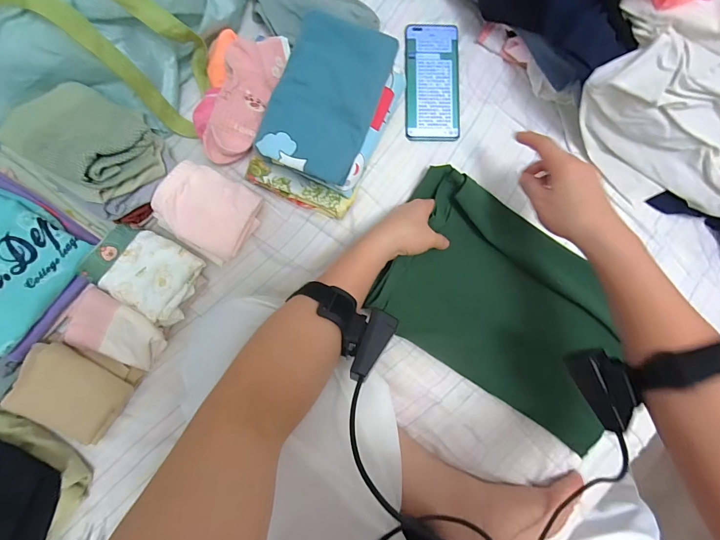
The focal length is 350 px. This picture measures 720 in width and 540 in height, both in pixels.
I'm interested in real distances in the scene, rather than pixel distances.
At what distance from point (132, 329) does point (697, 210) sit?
0.733m

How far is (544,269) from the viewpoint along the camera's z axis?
17.49 inches

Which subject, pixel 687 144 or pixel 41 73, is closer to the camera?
pixel 41 73

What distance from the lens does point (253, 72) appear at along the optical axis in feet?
1.400

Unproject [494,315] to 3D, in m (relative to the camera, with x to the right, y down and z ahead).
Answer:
(0.184, 0.063, 0.475)

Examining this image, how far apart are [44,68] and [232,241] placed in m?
0.252

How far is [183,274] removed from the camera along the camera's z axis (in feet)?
1.326

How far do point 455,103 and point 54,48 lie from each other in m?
0.456

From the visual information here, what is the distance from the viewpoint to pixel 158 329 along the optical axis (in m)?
0.408

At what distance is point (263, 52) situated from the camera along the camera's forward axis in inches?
16.84

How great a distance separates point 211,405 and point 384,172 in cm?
34.6

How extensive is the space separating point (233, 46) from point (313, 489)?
499 mm

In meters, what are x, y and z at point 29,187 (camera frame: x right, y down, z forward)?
(-0.414, -0.104, 0.433)

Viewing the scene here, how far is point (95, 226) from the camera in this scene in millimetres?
451

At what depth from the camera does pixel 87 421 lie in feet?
1.323

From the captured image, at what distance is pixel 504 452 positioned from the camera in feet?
1.567

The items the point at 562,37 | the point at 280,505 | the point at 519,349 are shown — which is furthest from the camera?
the point at 519,349

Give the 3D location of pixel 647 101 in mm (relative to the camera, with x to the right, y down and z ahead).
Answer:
(308, -181, 371)

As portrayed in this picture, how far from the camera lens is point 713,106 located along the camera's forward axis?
39.3 cm

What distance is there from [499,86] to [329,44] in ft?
0.830

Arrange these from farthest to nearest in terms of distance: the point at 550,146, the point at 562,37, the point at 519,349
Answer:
the point at 519,349 > the point at 562,37 > the point at 550,146

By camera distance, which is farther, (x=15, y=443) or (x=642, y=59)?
(x=15, y=443)
